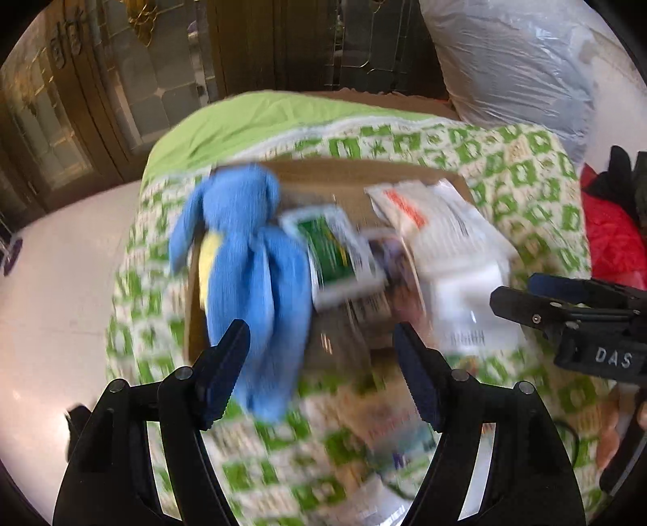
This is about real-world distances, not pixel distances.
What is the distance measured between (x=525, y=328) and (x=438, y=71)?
1.073 meters

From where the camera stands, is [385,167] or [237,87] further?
[237,87]

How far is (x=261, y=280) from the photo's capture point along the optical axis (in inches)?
6.51

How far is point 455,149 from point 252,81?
81.6cm

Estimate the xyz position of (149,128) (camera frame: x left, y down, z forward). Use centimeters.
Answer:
(74.5, -59.8, 77.6)

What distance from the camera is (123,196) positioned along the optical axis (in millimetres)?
900

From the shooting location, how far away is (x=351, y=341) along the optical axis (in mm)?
187

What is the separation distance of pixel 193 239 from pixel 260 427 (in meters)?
0.165

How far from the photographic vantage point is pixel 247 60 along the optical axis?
2.098 feet

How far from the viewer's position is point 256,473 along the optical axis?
14.9 centimetres

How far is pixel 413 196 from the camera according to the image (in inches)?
9.05

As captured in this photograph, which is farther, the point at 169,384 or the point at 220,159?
the point at 220,159

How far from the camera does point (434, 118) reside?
0.315 metres

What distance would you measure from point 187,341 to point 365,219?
0.206 metres

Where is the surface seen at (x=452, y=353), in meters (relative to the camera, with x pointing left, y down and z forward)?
(-0.113, 0.076, 0.183)

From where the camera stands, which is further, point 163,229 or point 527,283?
point 163,229

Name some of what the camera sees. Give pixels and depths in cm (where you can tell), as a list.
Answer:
- cardboard box (323, 173): 26.3 cm
- green-labelled packet (335, 251): 18.7 cm
- large grey plastic bag (514, 60)
- blue cloth toy (246, 271): 16.2 cm

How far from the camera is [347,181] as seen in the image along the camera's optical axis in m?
0.274
